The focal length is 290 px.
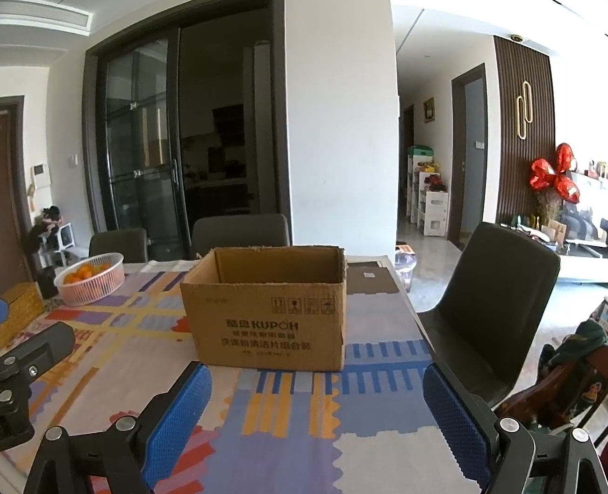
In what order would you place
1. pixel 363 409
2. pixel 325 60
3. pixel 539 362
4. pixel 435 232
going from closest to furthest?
pixel 363 409 → pixel 539 362 → pixel 325 60 → pixel 435 232

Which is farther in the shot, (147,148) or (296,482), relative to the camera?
(147,148)

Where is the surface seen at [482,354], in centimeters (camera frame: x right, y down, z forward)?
(51.2, 29.6, 67.1)

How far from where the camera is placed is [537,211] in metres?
2.060

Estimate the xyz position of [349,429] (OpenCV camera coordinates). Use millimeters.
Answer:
(55, 222, 299)

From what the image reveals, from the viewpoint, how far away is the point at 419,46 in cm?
249.0

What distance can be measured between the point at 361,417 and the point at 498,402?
501mm

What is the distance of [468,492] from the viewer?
182mm

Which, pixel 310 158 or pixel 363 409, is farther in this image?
pixel 310 158

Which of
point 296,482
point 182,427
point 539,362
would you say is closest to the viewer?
point 182,427

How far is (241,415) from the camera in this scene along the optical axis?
0.328m

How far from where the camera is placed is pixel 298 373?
0.407 metres

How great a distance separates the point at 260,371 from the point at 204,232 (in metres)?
0.726

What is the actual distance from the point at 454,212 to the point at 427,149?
3.694ft

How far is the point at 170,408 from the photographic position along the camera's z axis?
0.243 feet

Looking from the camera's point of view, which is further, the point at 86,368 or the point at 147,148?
the point at 147,148

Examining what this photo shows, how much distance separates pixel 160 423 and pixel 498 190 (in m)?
2.753

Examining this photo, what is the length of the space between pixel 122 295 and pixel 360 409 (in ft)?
2.298

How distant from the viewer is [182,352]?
18.08 inches

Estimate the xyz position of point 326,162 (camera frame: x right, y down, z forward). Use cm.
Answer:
(11.7, -46.1, 151.8)

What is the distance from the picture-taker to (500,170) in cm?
204.1

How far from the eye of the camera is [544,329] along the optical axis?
4.869ft

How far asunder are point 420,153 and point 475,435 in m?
4.399
